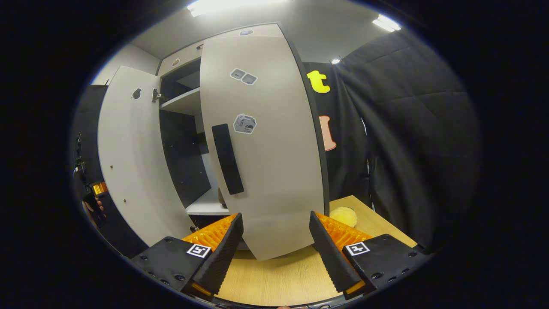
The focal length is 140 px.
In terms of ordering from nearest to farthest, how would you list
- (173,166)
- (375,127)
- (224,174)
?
(224,174), (173,166), (375,127)

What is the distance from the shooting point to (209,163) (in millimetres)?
639

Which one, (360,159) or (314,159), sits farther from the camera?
(360,159)

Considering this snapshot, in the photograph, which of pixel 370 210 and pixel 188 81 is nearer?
pixel 188 81

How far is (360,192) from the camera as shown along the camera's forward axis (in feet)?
3.115

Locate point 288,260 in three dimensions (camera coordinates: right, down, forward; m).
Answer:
(0.057, 0.470, 0.402)

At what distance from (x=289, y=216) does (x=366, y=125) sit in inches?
37.86

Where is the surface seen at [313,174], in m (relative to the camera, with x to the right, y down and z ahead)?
(0.096, 0.049, 0.328)

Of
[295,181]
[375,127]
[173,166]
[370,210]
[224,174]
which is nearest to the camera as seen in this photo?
[224,174]

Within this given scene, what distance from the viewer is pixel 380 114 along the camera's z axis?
2.223ft

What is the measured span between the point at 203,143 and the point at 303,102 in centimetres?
54.3

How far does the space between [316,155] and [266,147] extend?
0.125 meters

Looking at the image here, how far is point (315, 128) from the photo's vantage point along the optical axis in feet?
1.024

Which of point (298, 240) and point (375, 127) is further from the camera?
point (375, 127)

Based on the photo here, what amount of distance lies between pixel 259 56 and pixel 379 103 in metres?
0.846

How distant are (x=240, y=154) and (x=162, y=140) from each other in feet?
1.095

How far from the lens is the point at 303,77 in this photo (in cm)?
28.6

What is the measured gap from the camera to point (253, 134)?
28.7 centimetres

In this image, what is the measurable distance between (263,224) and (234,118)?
300mm

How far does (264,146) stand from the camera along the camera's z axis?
295 mm

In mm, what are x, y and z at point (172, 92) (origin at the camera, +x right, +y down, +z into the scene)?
(-432, -311, 393)

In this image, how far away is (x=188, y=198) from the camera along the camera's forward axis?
0.429 metres

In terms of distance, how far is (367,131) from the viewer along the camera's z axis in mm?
858
